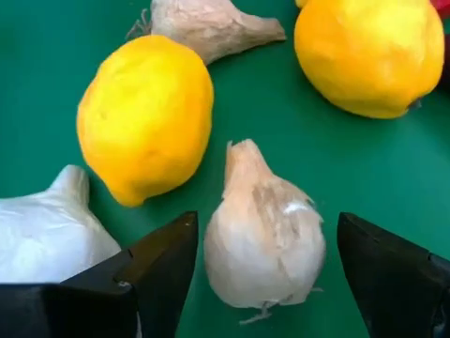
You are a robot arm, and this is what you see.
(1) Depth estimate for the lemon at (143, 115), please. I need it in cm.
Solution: 9.5 centimeters
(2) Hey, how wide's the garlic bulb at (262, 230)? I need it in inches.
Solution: 1.5 inches
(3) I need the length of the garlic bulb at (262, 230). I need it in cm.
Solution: 5.8 centimeters
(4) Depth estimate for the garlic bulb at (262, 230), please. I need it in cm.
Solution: 9.1 centimeters
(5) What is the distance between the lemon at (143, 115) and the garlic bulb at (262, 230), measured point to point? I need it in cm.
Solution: 5.1 centimeters
